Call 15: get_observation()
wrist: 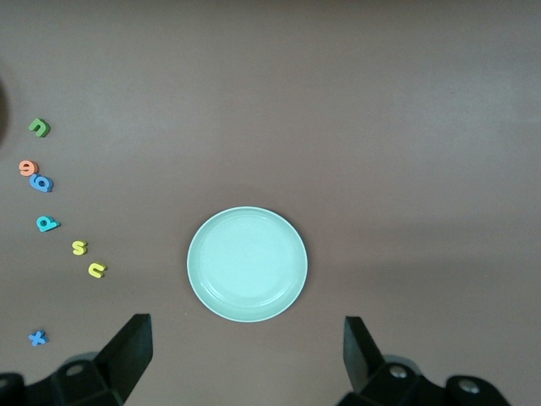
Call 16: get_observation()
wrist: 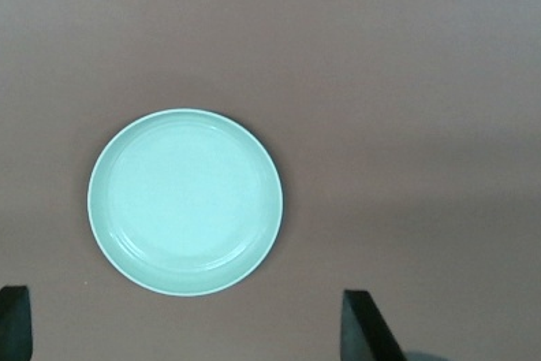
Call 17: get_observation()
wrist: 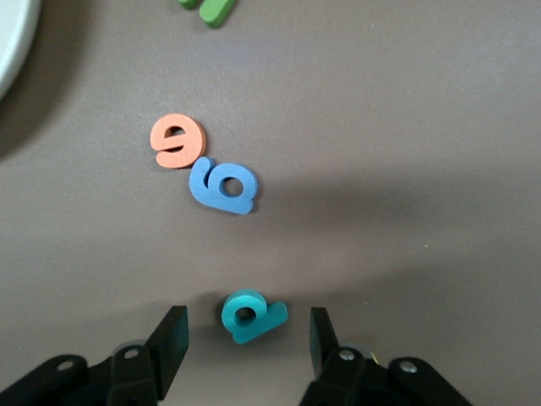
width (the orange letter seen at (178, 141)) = 0.028 meters.
